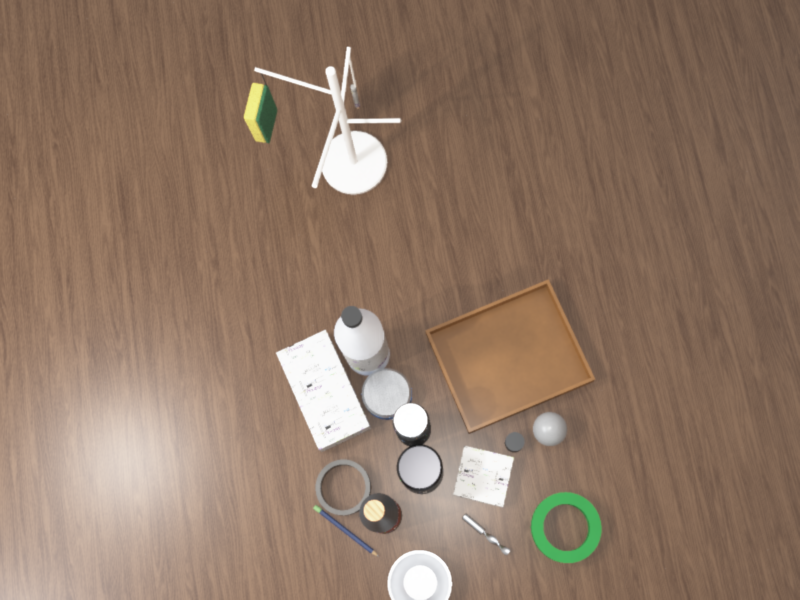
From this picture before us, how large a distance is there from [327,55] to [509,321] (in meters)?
0.614

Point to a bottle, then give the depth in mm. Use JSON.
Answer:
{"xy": [380, 513], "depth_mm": 1479}

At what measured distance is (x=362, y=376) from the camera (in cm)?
176.3

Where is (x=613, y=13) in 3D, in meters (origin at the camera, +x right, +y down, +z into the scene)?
(0.401, -0.538, 1.903)

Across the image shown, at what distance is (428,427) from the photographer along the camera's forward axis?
162.2cm

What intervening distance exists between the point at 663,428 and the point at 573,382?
168mm

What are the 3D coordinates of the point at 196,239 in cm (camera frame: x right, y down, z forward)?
(-36.9, -11.0, 183.9)

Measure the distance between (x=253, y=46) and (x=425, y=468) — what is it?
34.36 inches

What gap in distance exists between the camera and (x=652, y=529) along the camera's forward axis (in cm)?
167.7

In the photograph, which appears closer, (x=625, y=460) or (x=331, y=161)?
(x=625, y=460)

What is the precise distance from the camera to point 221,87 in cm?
190.8

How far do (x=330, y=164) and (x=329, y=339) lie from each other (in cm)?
33.2

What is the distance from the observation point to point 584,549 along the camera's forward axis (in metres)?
1.652

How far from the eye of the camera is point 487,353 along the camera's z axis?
175.8cm

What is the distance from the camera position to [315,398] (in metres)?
1.716

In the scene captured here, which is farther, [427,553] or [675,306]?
[675,306]

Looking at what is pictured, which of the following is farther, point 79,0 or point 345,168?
point 79,0

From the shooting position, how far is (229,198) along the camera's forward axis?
6.084 ft
